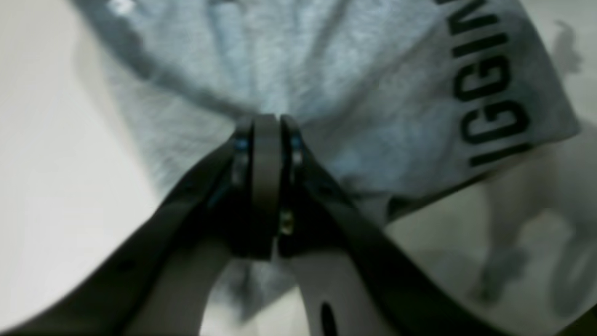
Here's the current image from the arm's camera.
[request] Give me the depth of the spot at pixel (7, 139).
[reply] The depth is 0.187 meters.
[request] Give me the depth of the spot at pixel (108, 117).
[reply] The depth is 0.198 meters.
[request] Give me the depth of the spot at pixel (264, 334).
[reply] The depth is 0.193 meters.
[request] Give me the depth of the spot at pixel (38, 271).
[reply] The depth is 0.180 meters.
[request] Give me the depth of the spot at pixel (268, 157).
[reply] The depth is 0.096 meters.
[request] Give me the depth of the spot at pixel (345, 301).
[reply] The depth is 0.071 meters.
